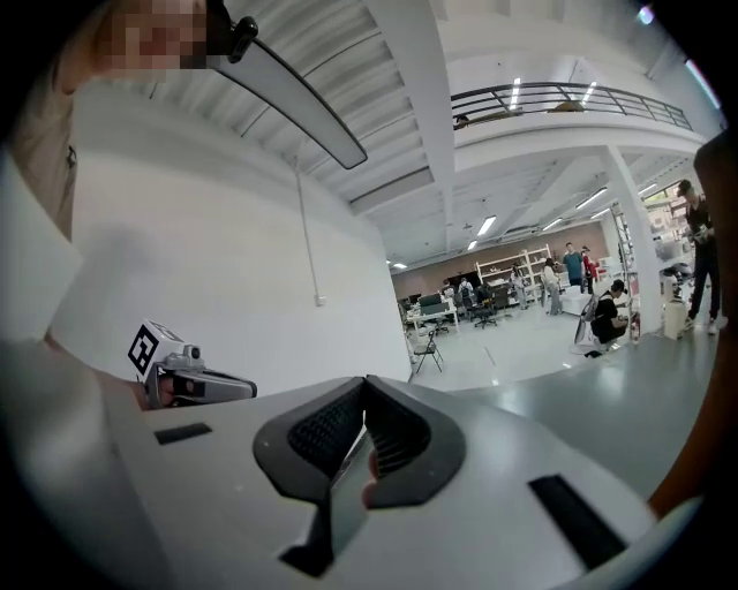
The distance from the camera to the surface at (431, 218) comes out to 335 centimetres.
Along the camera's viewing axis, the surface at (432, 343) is 319 centimetres out.
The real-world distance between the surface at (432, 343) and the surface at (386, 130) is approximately 330 centimetres.
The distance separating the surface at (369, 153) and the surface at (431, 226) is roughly 277 centimetres.
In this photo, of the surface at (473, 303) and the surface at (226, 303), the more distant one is the surface at (473, 303).
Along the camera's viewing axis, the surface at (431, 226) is 378 centimetres out.
